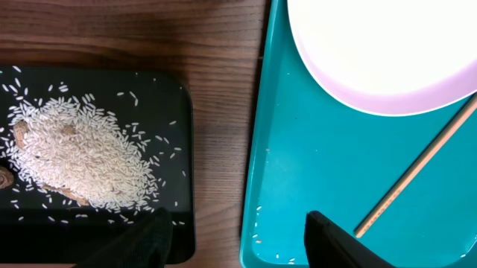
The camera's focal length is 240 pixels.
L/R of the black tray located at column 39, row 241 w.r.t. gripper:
left
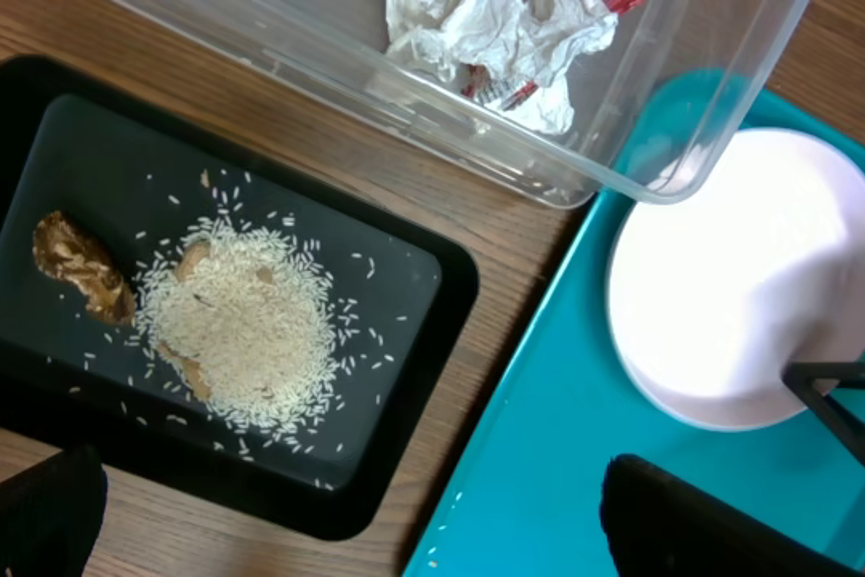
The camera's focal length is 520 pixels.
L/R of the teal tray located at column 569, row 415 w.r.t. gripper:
right
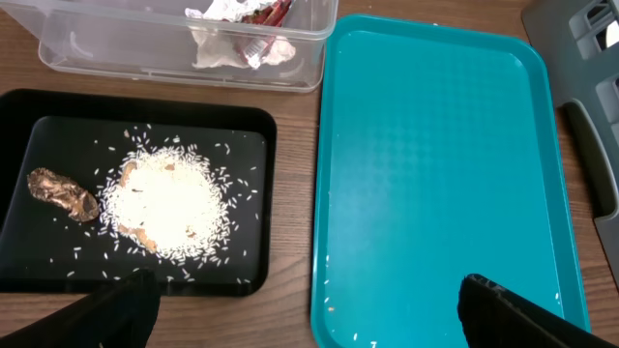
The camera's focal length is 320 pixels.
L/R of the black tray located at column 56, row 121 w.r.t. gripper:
left
